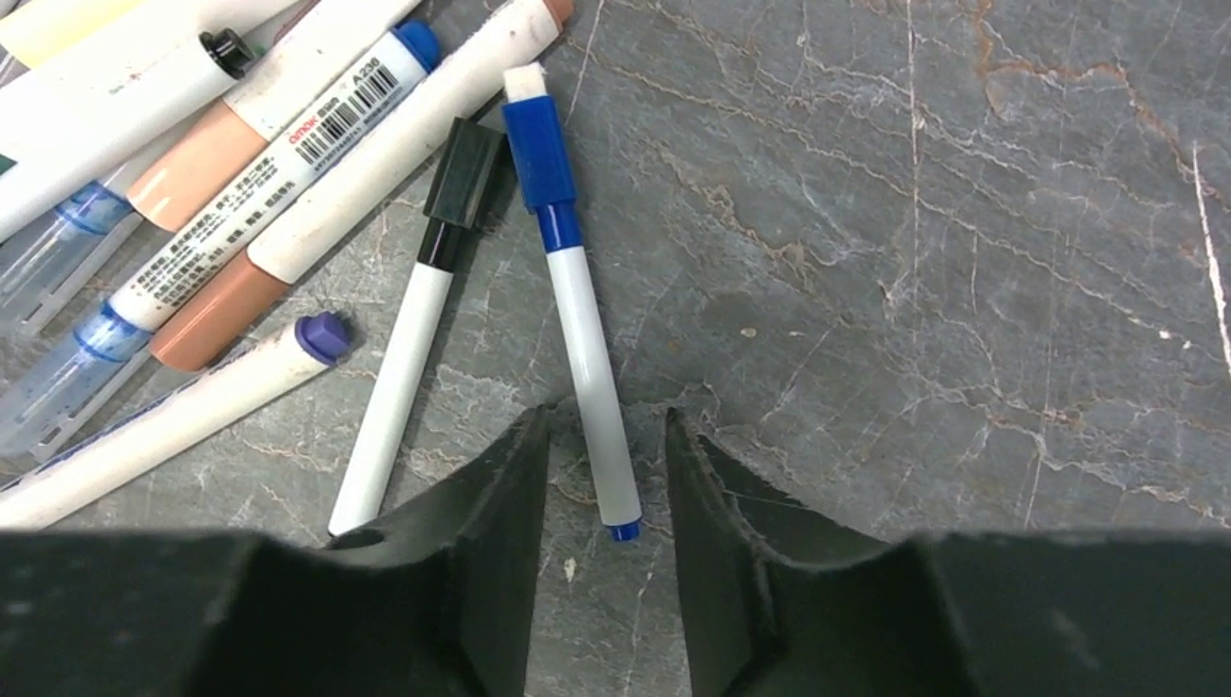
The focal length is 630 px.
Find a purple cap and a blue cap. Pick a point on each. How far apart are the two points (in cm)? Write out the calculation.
Purple cap: pixel (322, 337), depth ≈ 14.2 cm
Blue cap: pixel (412, 32), depth ≈ 13.9 cm
Offset in the image plane ≈ 7.1 cm
Depth offset = 14.2 − 13.9 = 0.3 cm
Straight-line distance = √(offset in the image plane² + depth offset²) = √(7.1² + 0.3²) = 7.1 cm
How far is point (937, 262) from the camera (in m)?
0.161
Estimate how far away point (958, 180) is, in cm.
16.0
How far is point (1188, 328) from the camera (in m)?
0.167
